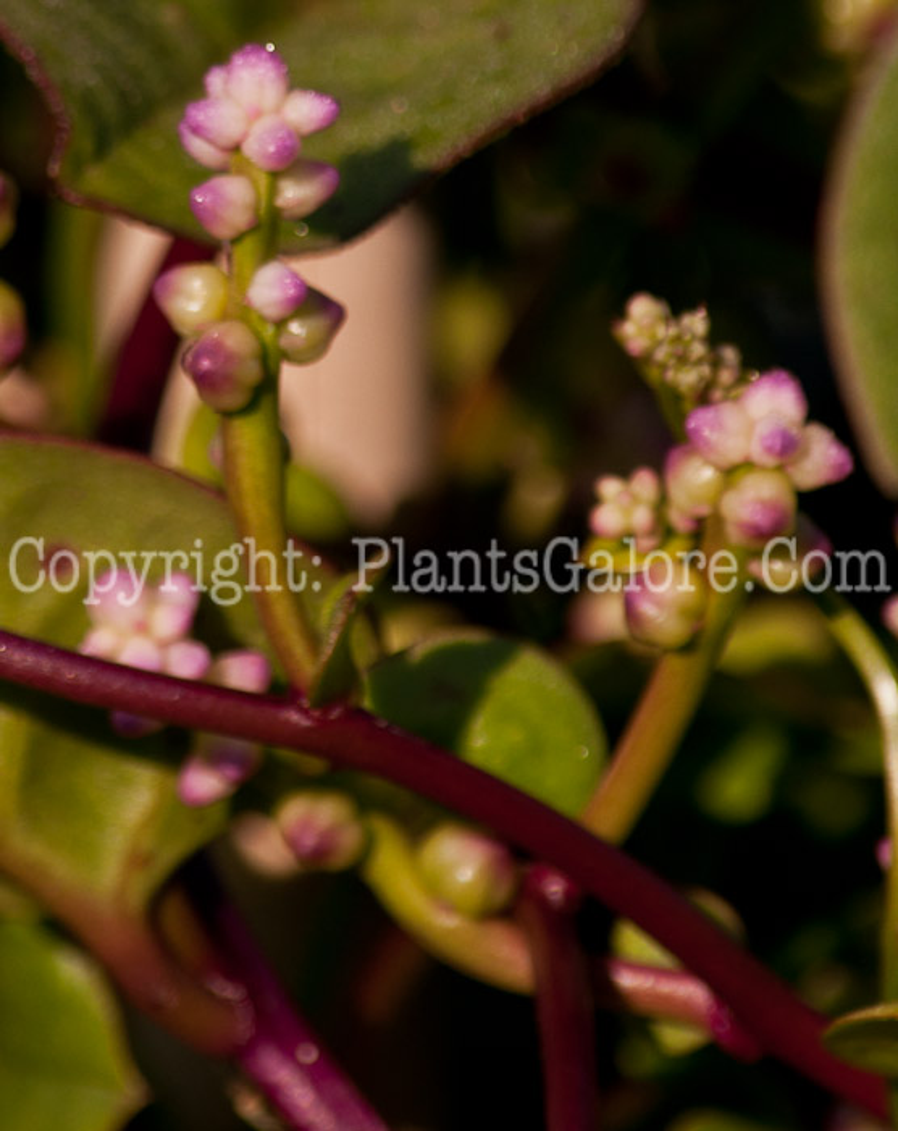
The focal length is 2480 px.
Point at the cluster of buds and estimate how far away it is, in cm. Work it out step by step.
Position in the image: (231, 210)
Opposite edges: (234, 411), (264, 49)
Apparent size = sqrt((264 - 234)^2 + (411 - 49)^2) = 363 px
Physical size: about 2.4 cm
Depth = focal length * physical size / apparent size = 2480 * 2.4 / 363 = 16.4 cm
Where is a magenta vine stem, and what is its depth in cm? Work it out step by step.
Position in the image: (561, 1000)
Opposite edges: (545, 865), (577, 1130)
Apparent size = sqrt((577 - 545)^2 + (1130 - 865)^2) = 267 px
Physical size: about 1.9 cm
Depth = focal length * physical size / apparent size = 2480 * 1.9 / 267 = 17.6 cm
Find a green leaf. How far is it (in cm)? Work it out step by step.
Position in the image: (496, 711)
Opposite edges: (385, 660), (601, 763)
Apparent size = sqrt((601 - 385)^2 + (763 - 660)^2) = 239 px
Physical size: about 1.8 cm
Depth = focal length * physical size / apparent size = 2480 * 1.8 / 239 = 18.7 cm
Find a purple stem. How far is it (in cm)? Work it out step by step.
Position in the image: (144, 365)
Opposite edges: (118, 446), (184, 239)
Apparent size = sqrt((184 - 118)^2 + (446 - 239)^2) = 217 px
Physical size: about 2.0 cm
Depth = focal length * physical size / apparent size = 2480 * 2.0 / 217 = 22.9 cm
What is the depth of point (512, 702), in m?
0.190
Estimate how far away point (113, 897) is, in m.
0.190
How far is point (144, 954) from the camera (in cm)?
19.0
